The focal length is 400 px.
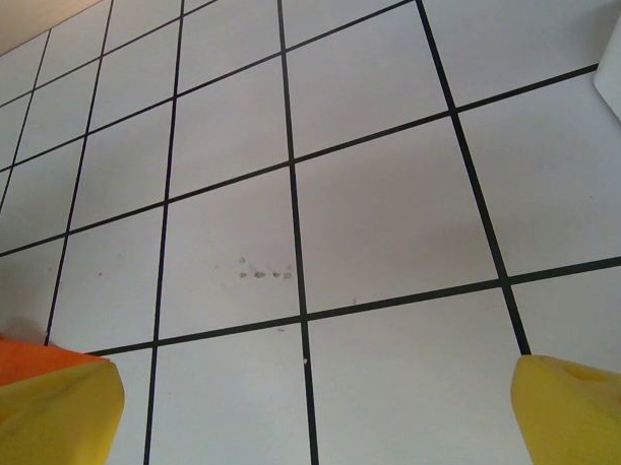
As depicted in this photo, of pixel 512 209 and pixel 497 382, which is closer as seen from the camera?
pixel 497 382

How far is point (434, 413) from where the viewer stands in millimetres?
175

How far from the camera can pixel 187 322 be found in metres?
0.242

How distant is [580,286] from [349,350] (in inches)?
4.19

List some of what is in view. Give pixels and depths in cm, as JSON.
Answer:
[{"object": "paper", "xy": [6, 343], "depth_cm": 28.1}]

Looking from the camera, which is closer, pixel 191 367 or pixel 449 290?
pixel 449 290

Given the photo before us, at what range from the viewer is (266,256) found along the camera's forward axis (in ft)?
0.780

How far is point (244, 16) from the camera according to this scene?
1.098 feet

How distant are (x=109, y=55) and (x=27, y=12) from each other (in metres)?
0.160

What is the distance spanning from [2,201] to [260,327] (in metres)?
0.320

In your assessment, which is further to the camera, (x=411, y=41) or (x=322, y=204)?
(x=411, y=41)

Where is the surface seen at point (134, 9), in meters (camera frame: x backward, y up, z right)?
(-0.414, 0.234, -0.184)

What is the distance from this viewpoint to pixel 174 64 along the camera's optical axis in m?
0.349

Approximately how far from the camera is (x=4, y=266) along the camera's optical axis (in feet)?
1.102

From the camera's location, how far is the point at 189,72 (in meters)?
0.336

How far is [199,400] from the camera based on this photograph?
0.721 feet

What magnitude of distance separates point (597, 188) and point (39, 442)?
21.9 centimetres

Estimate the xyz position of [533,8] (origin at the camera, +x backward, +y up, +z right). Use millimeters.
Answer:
(-231, 130, 129)
